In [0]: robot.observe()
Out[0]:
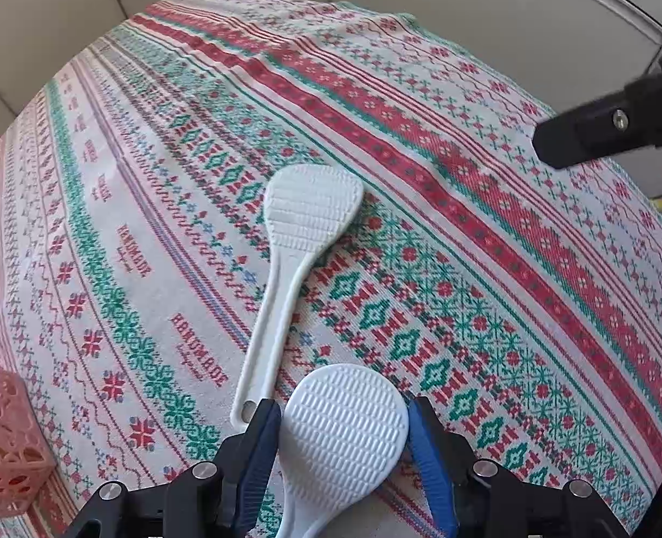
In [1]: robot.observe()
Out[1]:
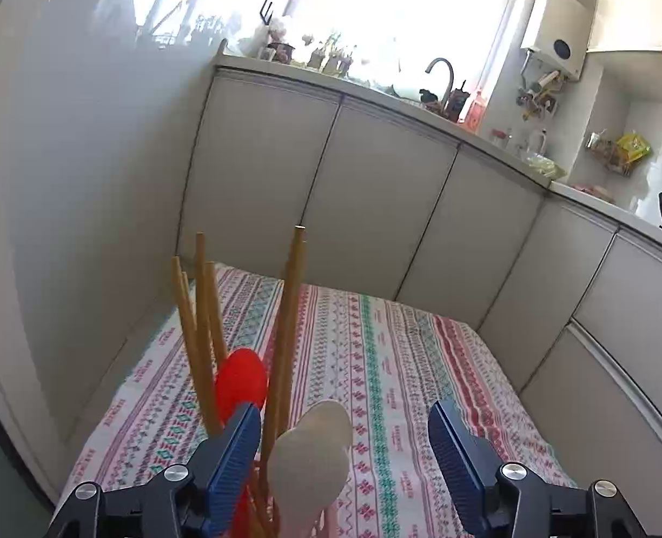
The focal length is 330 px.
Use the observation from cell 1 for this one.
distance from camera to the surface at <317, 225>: 108.4 centimeters
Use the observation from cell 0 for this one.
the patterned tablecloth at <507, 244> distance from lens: 15.2 centimeters
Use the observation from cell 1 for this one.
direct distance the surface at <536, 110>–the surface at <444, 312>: 123.2 centimeters
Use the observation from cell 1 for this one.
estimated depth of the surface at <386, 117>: 95.4 centimeters
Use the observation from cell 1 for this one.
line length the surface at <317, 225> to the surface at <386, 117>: 41.8 centimeters
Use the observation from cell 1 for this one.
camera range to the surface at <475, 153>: 100.3 centimeters
